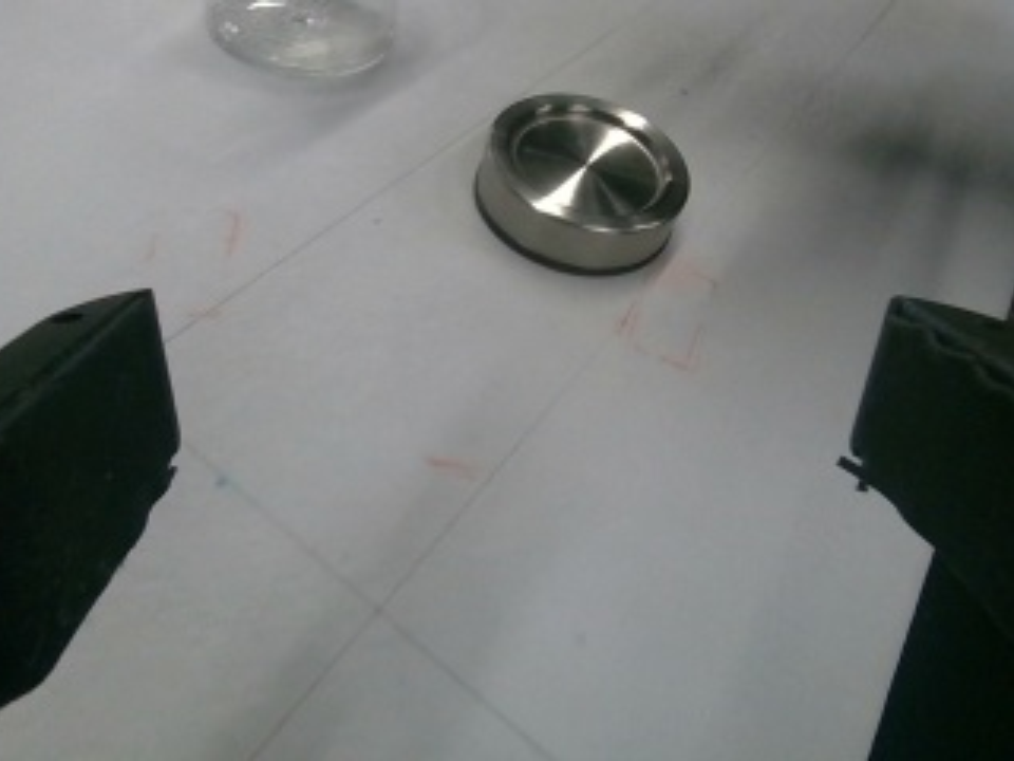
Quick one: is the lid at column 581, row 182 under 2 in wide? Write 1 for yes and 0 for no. 0
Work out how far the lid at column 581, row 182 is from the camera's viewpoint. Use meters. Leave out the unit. 0.226
